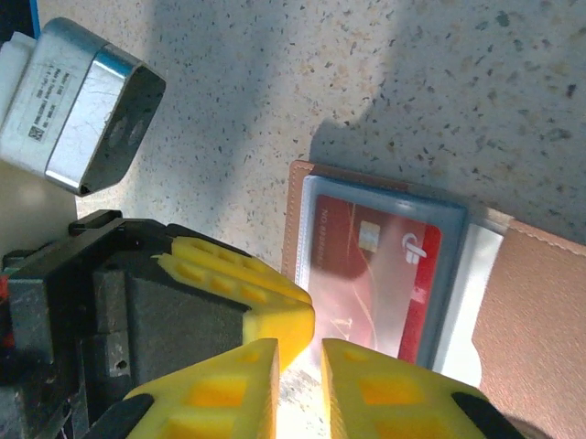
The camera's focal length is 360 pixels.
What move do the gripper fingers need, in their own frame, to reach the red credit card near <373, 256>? 0.028 m to the right, then 0.000 m up, then 0.049 m forward
